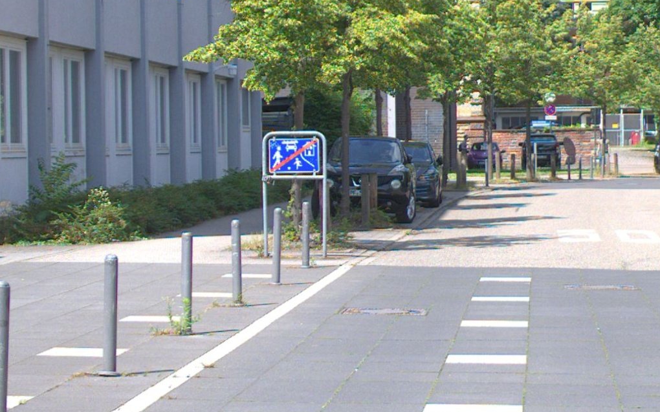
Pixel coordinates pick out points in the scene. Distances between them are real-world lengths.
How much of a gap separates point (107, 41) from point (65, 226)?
869 cm

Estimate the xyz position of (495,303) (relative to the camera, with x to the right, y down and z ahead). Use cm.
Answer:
(158, 93, 2120)

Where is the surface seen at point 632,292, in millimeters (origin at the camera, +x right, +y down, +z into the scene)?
(3117, 882, 22779)

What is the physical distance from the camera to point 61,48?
119 feet

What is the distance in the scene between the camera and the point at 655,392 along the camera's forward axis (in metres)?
13.8

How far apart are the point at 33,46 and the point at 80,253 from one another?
6602 millimetres

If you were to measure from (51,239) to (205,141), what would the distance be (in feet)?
61.1

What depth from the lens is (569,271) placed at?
26011mm

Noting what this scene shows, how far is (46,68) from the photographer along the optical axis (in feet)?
118

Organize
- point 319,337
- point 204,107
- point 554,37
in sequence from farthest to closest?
point 554,37 → point 204,107 → point 319,337

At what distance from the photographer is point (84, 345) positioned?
16.6 m

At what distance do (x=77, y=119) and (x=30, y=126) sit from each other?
340cm

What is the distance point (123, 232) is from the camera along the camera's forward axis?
31.8m

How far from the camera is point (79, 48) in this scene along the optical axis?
3854 cm

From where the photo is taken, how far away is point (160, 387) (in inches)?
546

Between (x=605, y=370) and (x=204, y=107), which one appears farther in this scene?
(x=204, y=107)

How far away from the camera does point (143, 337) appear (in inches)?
680

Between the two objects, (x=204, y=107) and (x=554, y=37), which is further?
(x=554, y=37)

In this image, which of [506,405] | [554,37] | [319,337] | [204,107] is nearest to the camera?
[506,405]

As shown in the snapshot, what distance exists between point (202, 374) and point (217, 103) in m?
39.9

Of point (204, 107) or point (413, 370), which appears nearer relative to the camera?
point (413, 370)

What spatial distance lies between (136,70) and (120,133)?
3.23m

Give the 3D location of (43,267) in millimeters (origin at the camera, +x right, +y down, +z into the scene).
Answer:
(-3386, 720, 26388)
